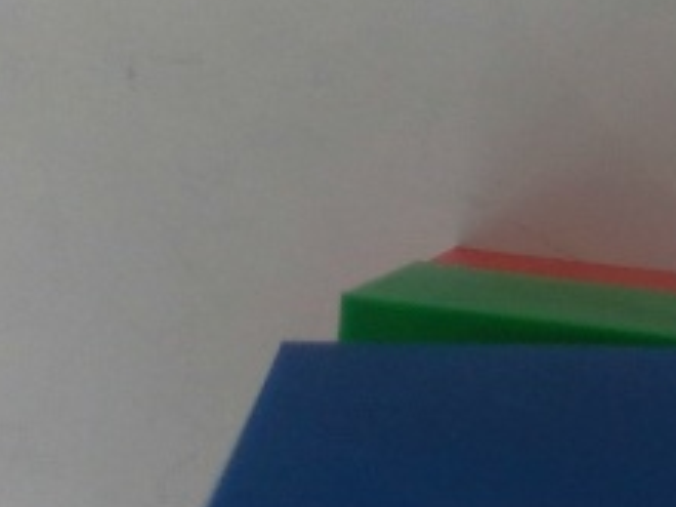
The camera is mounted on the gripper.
Question: Tell me the distance between the surface at <216, 379> and the surface at <324, 32>. In centimetres, please.
Answer: distance from the surface at <216, 379> to the surface at <324, 32> is roughly 6.3 cm

Question: Give me the depth of the surface at <324, 32>. In centimetres, please.
Answer: The camera is separated from the surface at <324, 32> by 23.9 cm.

Question: distance camera the surface at <102, 106>
In centimetres, please.
Answer: Looking through the camera, the surface at <102, 106> is about 24.7 cm away.

Question: Note to self: check how much farther the surface at <130, 93> is from the camera than the surface at <508, 465>. In centimetres, please.
Answer: The surface at <130, 93> is farther from the camera than the surface at <508, 465> by 13.5 cm.

Question: If I'm looking through this camera, how far away is the surface at <216, 379> in centimetres?
Answer: The surface at <216, 379> is at a depth of 24.8 cm.

Question: Please tell me the depth of the surface at <637, 204> as seen from the camera. In centimetres, please.
Answer: From the viewpoint of this photo, the surface at <637, 204> is 23.5 cm away.

Question: Less than 50 cm from the camera: is that where the surface at <222, 231> is?
Answer: Yes

Question: distance from the surface at <508, 465> to the surface at <102, 106> in centimetres?
Answer: The surface at <102, 106> lies at a distance from the surface at <508, 465> of about 15.2 cm.

